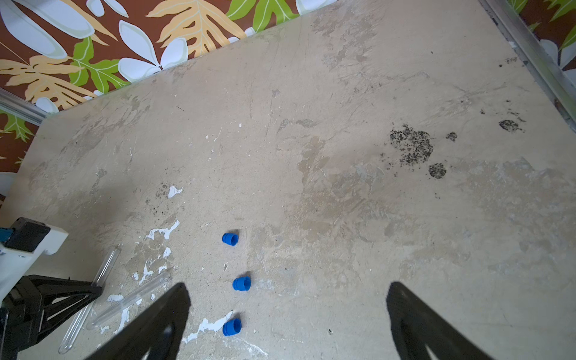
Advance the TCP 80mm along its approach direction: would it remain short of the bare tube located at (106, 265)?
Yes.
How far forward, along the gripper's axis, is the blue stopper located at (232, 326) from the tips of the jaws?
79mm in the pointing direction.
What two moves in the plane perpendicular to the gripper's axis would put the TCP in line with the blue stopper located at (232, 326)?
Go 66mm left and 167mm down.
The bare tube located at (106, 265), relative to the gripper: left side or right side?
left
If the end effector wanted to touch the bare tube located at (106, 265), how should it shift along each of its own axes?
Move the gripper 314mm left, 193mm down and 185mm forward.
